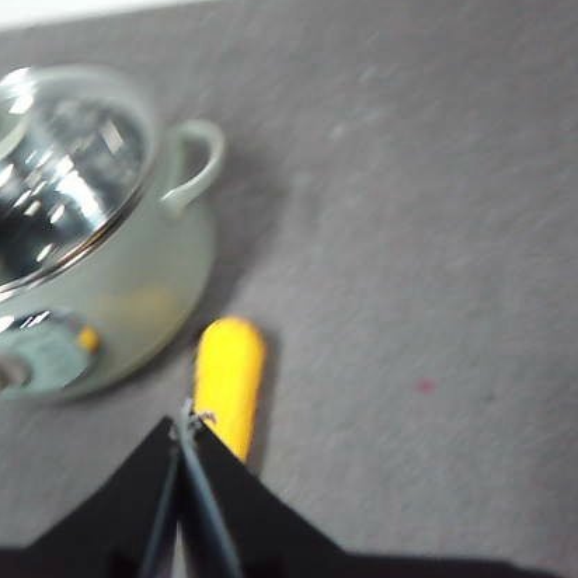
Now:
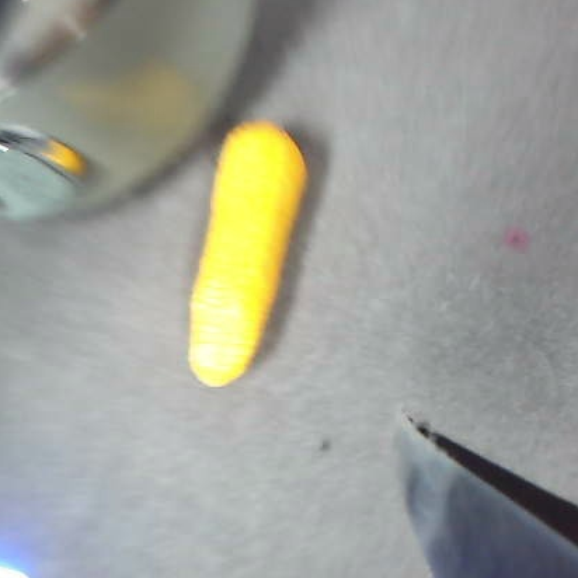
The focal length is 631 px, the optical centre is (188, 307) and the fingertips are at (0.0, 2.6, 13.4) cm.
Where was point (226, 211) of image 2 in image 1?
[207, 377]
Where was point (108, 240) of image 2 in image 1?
[111, 419]
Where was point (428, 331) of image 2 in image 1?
[374, 459]
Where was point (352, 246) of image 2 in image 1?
[306, 403]
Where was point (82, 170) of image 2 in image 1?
[96, 348]
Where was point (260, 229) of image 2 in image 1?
[237, 392]
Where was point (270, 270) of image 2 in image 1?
[247, 423]
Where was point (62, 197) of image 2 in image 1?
[80, 370]
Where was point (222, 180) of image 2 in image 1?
[203, 360]
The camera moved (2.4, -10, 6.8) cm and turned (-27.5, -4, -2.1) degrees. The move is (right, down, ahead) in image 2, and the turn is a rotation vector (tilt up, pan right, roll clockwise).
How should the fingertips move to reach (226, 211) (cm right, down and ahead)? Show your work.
Match in image 1: (207, 377)
Lens distortion: small
Corrected for the turn = (207, 377) rotated by (27.5, 4, 2.1) degrees = (258, 64)
Disparity in y = 64 - 211 = -147 px
Pixels from centre = 64 - 307 = -243 px
Depth = (focal length * move down - pixels from centre * move ahead) / disparity = (631 * (-10) - (-243) * 6.8) / (-147) = (-6310 - (-1652.4)) / (-147) = -4657.6 / (-147) = 31.7 cm
Right of the camera = (x - centre x) * depth / focal length = (226 - 188) * 31.7 / 631 = 1.9 cm
Down from the camera = (y - centre y) * depth / focal length = (211 - 307) * 31.7 / 631 = -4.8 cm
From the fingertips = (right, down, depth) - fingertips = (1.9, -4.8, 31.7) - (0.0, 2.6, 13.4) = (1.9, -7.4, 18.3) cm
Between the fingers? no
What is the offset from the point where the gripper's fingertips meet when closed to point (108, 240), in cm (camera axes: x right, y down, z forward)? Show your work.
Match in image 1: (111, 419)
Lens distortion: small
Corrected for the turn = (111, 419) rotated by (27.5, 4, 2.1) degrees = (156, 107)
Disparity in y = 107 - 240 = -133 px
Pixels from centre = 107 - 307 = -200 px
Depth = (focal length * move down - pixels from centre * move ahead) / disparity = (631 * (-10) - (-200) * 6.8) / (-133) = (-6310 - (-1360)) / (-133) = -4950 / (-133) = 37.2 cm
Right of the camera = (x - centre x) * depth / focal length = (108 - 188) * 37.2 / 631 = -4.7 cm
Down from the camera = (y - centre y) * depth / focal length = (240 - 307) * 37.2 / 631 = -3.9 cm
From the fingertips = (right, down, depth) - fingertips = (-4.7, -3.9, 37.2) - (0.0, 2.6, 13.4) = (-4.7, -6.5, 23.8) cm
Between the fingers? no
